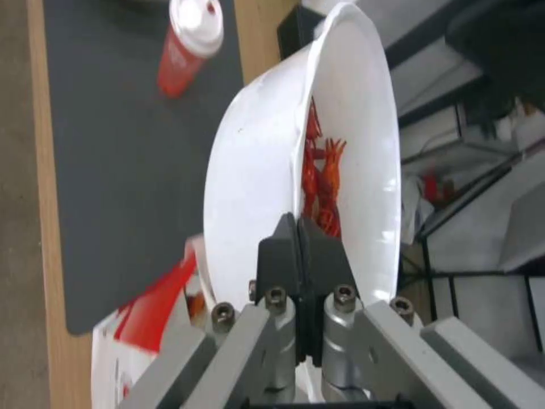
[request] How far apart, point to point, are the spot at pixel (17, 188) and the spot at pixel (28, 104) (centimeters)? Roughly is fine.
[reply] 26 cm.
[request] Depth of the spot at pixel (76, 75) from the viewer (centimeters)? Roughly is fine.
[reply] 50 cm.
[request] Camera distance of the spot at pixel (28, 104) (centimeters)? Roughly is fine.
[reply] 109 cm.
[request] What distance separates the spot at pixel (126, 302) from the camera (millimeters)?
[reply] 504 mm.
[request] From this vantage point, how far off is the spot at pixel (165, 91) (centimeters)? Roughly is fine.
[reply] 59 cm.
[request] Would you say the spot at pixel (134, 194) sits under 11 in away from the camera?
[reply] Nope.
